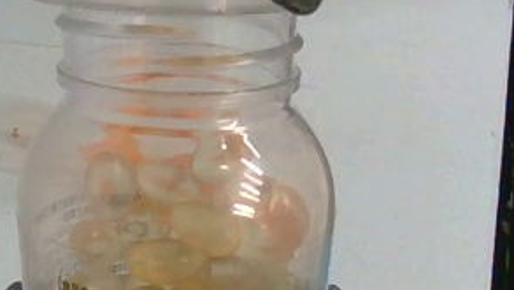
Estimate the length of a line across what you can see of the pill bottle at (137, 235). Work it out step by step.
Physical size ≈ 4.7 cm
Edges: (20, 235), (330, 235)
Size in pixels = 330 - 20 = 310 px
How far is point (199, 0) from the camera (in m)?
0.095
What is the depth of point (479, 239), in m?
0.355
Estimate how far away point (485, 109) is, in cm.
37.5
